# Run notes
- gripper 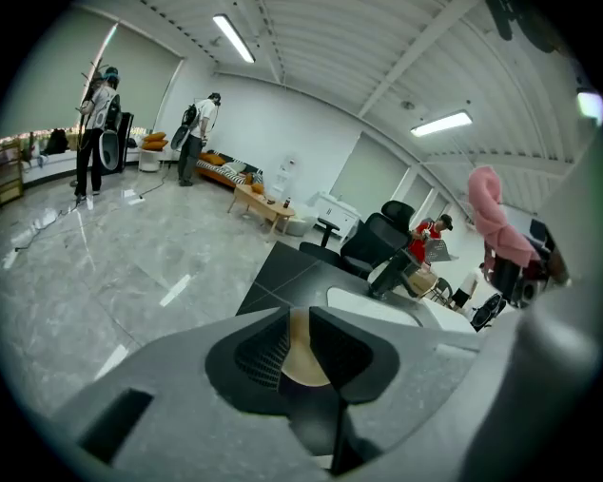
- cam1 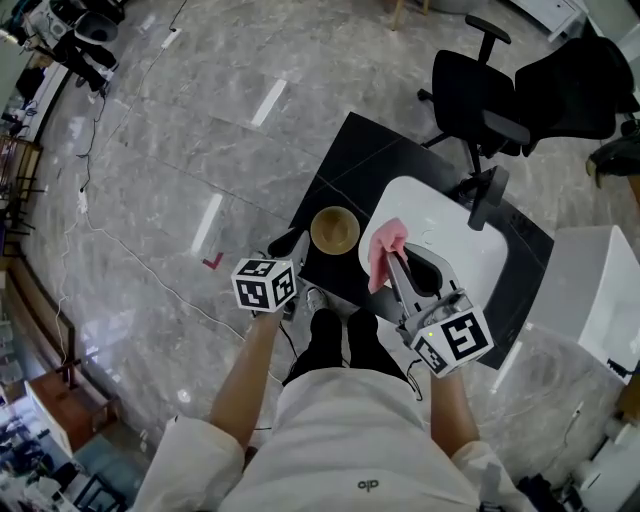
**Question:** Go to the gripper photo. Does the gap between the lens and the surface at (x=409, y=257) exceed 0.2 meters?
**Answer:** Yes.

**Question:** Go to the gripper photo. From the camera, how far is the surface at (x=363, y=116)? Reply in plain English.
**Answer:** The camera is separated from the surface at (x=363, y=116) by 2.35 meters.

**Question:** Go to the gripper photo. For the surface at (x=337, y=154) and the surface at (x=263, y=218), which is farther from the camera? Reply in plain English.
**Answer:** Of the surface at (x=337, y=154) and the surface at (x=263, y=218), the more remote from the camera is the surface at (x=337, y=154).

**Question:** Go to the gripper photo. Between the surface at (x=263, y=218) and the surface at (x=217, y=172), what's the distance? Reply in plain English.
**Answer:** The distance of the surface at (x=263, y=218) from the surface at (x=217, y=172) is about 1.49 meters.

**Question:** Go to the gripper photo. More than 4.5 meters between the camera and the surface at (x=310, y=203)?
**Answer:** No.

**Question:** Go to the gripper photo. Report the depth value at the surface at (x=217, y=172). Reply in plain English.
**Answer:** The surface at (x=217, y=172) sits 2.56 meters from the camera.

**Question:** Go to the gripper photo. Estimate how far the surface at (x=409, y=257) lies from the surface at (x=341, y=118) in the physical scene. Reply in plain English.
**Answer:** The direct distance between the surface at (x=341, y=118) and the surface at (x=409, y=257) works out to 3.59 meters.

